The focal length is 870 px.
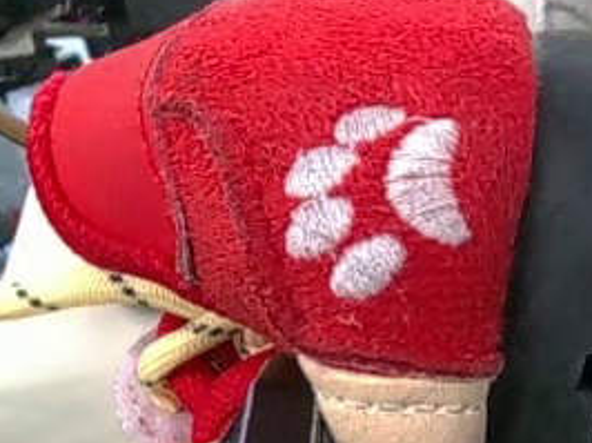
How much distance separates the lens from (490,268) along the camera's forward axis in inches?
2.93

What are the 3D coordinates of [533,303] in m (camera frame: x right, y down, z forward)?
(0.022, 0.008, 0.080)

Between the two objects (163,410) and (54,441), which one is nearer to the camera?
(163,410)

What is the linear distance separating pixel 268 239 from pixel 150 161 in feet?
0.051

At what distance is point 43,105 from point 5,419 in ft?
1.185

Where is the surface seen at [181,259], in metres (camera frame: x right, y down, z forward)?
(-0.011, 0.004, 0.083)

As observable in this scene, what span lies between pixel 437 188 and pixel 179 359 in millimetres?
52

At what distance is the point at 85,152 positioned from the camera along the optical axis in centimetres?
9.1

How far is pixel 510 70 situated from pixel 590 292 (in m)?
0.022

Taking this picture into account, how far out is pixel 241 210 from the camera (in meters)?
0.077

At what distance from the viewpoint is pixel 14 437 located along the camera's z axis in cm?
41.2

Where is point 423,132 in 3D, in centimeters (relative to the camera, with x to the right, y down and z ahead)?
(1.1, -0.7, 7.3)

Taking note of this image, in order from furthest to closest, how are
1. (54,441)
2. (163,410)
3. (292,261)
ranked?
(54,441) > (163,410) > (292,261)

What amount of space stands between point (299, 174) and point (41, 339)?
42.9 centimetres

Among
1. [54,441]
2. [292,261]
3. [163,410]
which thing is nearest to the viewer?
[292,261]

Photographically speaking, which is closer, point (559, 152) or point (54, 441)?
point (559, 152)

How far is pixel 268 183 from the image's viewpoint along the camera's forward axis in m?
0.076

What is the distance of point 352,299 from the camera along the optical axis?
0.074 meters

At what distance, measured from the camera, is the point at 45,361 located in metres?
0.460

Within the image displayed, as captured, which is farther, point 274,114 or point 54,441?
point 54,441

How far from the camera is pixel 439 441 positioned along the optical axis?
2.99 inches

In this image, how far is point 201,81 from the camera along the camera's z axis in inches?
3.10
